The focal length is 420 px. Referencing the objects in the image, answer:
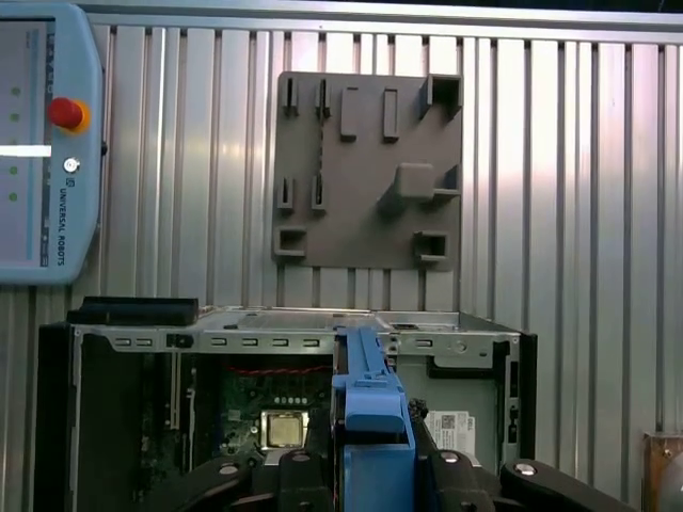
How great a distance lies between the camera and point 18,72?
436mm

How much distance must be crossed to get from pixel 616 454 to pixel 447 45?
50.7 centimetres

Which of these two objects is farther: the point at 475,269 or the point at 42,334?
the point at 475,269

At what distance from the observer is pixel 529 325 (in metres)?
0.48

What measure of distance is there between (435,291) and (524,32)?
0.32 m

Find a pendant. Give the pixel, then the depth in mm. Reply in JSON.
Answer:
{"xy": [49, 138], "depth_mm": 433}

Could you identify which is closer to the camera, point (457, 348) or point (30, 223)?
point (457, 348)

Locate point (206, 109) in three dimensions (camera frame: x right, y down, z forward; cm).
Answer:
(-15.0, -17.2, 47.4)

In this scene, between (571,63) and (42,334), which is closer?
(42,334)

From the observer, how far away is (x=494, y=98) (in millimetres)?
484

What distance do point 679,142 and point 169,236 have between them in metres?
0.59

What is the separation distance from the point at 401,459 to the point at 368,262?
34.9 centimetres

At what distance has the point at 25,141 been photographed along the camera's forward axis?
0.44 metres

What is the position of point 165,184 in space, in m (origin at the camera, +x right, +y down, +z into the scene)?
(-0.194, -0.087, 0.471)

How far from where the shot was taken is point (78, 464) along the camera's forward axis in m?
0.30

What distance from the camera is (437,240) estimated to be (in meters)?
0.44

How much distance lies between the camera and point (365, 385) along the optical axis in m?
0.15

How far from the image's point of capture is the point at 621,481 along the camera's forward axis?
18.76 inches
